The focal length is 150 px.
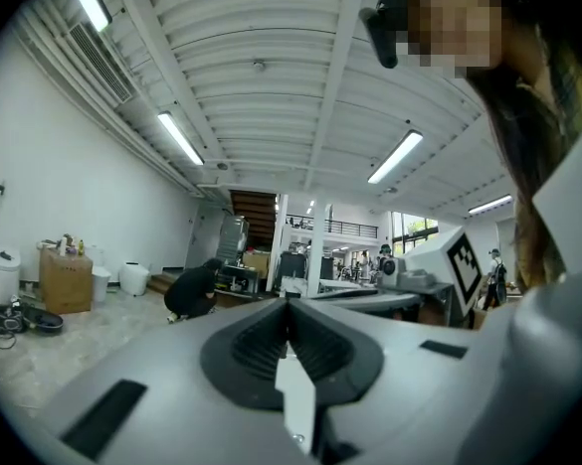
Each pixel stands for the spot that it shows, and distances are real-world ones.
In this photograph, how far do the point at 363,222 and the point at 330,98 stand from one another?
17.482ft

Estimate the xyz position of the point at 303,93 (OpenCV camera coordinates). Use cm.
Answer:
(15.3, -152.7, 126.3)

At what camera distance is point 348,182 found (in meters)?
2.957

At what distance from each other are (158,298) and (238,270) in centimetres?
163.7

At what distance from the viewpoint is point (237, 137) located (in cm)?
203.6

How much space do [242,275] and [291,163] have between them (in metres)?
2.157

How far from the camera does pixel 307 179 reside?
2790 millimetres

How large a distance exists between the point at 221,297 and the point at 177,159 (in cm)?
310.3

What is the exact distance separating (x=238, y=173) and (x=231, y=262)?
2015 mm

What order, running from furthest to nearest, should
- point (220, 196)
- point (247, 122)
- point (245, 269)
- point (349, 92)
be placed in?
point (220, 196)
point (245, 269)
point (247, 122)
point (349, 92)

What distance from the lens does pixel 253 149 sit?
2.310 m

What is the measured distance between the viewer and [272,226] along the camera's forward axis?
4529mm

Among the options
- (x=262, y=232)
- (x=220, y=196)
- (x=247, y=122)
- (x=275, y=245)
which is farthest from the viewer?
(x=262, y=232)

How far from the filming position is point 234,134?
6.465 ft

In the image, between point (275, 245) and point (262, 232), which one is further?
point (262, 232)

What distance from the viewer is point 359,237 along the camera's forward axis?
220.77 inches

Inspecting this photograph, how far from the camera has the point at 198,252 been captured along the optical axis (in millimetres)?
4395

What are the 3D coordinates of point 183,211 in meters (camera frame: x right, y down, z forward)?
(-3.020, -0.576, 3.613)

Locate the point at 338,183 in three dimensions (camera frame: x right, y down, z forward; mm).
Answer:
(1039, -1061, 3048)

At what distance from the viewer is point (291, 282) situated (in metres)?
2.496

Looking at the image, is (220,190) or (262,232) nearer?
(220,190)

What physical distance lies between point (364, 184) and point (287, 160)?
1.711 meters
